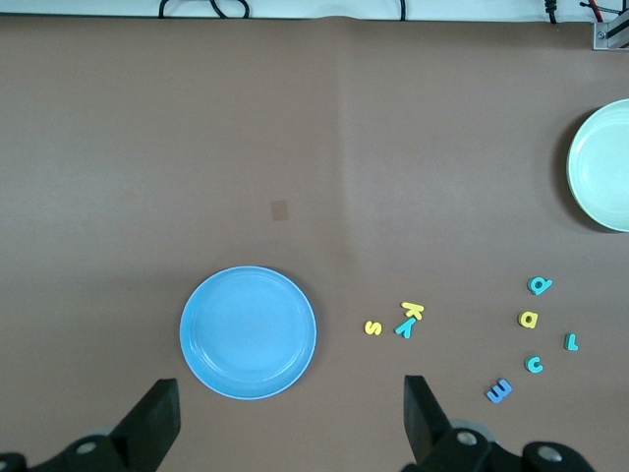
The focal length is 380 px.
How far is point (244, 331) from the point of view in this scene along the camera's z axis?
0.57 meters

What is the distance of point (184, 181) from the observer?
56.7cm

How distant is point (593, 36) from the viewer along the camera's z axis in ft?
1.90

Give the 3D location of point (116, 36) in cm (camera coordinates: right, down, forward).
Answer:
(-29.7, -30.0, 55.7)

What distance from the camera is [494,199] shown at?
0.58 m

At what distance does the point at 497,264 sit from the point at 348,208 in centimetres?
24.7

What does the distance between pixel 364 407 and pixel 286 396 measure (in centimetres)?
12.2

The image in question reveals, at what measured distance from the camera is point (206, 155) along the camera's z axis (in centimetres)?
56.7

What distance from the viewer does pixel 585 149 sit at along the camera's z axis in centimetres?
57.5

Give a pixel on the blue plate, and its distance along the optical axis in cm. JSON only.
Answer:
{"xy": [248, 331], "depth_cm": 57.2}

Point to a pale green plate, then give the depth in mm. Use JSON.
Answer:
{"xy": [601, 167], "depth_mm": 578}

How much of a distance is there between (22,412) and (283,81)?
25.04 inches

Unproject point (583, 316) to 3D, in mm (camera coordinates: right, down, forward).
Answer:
(418, 119, 593)

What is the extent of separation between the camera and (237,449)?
0.58 metres

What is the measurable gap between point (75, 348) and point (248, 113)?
440 mm

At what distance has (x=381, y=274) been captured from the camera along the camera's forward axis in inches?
22.90
